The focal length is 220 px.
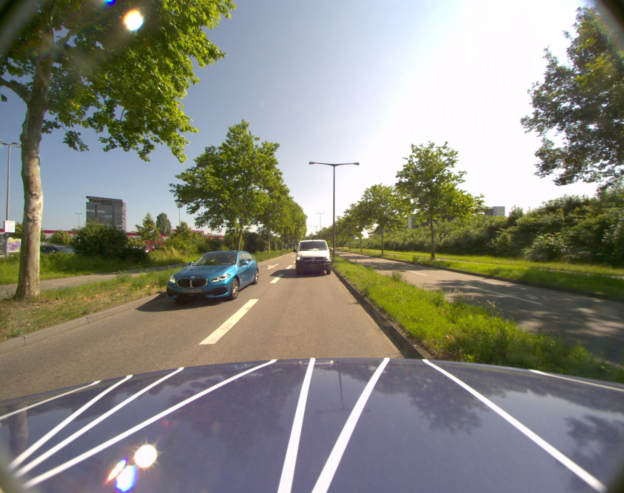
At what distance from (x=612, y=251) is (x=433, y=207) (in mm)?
12560

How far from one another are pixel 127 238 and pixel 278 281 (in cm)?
1433

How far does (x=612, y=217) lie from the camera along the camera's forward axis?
59.1 ft

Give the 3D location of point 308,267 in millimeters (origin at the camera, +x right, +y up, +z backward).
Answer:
(-264, -947, -10959)

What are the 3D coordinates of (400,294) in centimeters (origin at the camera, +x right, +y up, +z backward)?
(239, -123, -596)

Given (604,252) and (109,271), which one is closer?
(109,271)

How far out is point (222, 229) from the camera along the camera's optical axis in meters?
22.3

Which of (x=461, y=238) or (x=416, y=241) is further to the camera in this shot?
(x=416, y=241)

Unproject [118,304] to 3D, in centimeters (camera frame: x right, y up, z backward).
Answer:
(-536, -153, -603)

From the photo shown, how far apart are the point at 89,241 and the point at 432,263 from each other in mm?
25638

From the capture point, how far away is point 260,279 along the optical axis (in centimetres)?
1154

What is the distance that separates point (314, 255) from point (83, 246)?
53.4 ft

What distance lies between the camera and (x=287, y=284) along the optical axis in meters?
9.65

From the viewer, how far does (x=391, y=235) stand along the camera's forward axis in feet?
244

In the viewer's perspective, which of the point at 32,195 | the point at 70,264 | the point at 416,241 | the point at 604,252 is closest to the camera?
the point at 32,195

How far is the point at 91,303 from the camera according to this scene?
597 cm

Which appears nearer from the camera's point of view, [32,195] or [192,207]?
[32,195]

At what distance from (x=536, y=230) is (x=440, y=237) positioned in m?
17.9

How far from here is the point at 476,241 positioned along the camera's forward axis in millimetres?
29852

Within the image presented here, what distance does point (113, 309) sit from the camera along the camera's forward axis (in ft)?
18.3

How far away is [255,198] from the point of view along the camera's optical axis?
20063 mm

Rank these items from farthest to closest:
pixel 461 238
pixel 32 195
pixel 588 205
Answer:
pixel 461 238 > pixel 588 205 > pixel 32 195

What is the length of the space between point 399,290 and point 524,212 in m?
34.8
